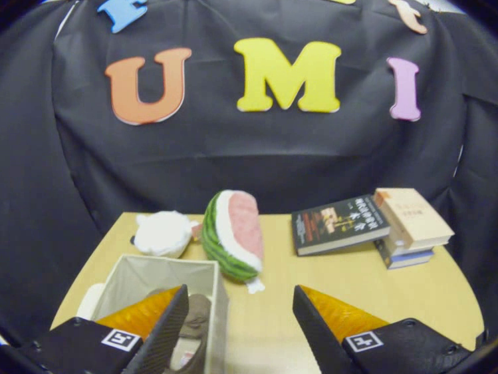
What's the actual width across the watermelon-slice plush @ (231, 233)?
Around 0.145m.
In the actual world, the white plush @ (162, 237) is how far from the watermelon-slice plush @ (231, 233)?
Around 0.181m.
